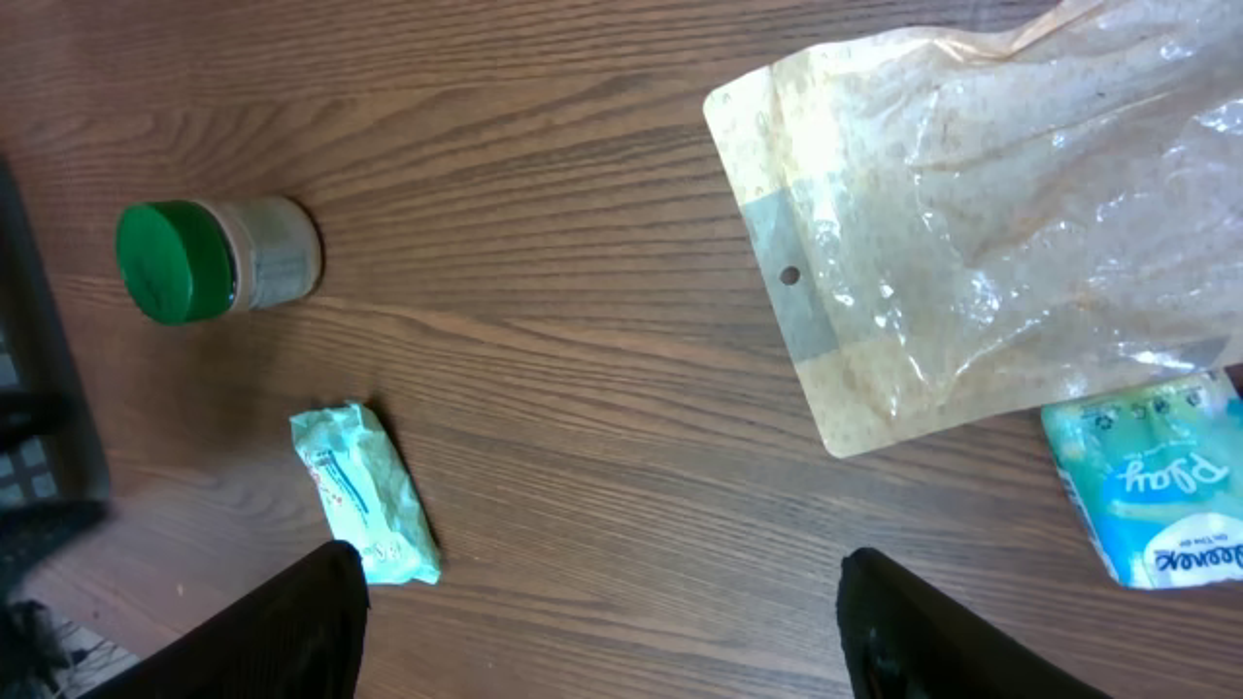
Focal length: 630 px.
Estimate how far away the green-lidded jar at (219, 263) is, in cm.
34.1
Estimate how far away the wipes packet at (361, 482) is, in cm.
41.2
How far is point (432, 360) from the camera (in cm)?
37.7
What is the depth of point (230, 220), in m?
0.341
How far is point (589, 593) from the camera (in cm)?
36.9
